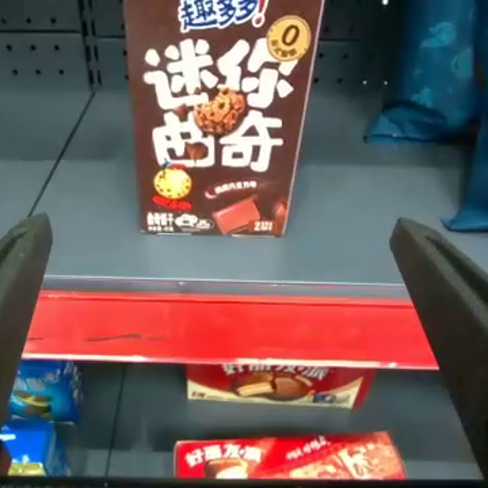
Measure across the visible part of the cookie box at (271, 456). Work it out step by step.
Physical size ≈ 24.9 cm
Opposite edges: (174, 456), (399, 456)
Size in pixels = 399 − 174 = 225 px
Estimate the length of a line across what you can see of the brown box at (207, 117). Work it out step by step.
Physical size ≈ 9.6 cm
Opposite edges: (133, 117), (302, 117)
Size in pixels = 302 − 133 = 169 px
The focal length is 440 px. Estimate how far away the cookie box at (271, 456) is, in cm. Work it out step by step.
Depth = focal length × physical size / size in pixels = 440 × 24.9 / 225 = 48.7 cm
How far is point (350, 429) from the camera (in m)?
0.609
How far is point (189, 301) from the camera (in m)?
0.245
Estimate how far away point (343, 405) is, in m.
0.626
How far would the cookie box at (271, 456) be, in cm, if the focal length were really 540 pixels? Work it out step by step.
Depth = focal length × physical size / size in pixels = 540 × 24.9 / 225 = 59.8 cm
